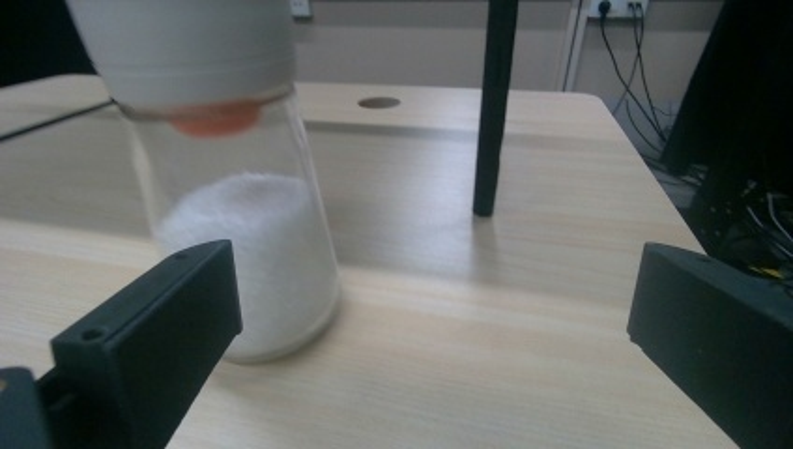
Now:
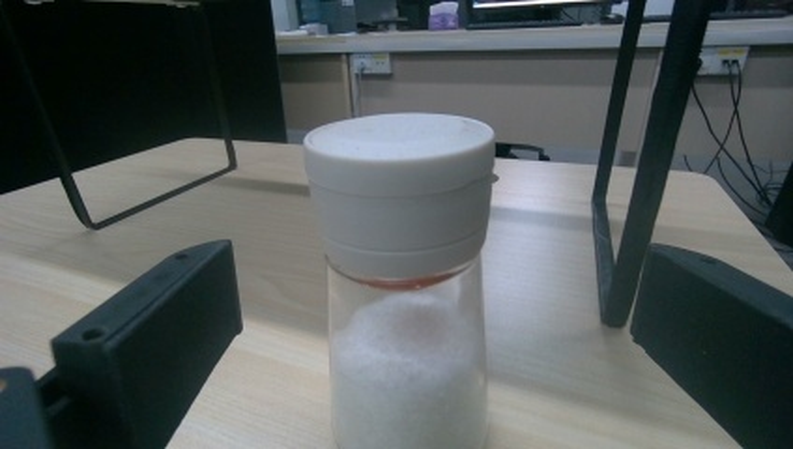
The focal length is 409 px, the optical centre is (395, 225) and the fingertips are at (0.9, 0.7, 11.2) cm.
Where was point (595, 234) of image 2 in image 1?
[478, 143]
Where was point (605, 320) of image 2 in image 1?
[475, 211]
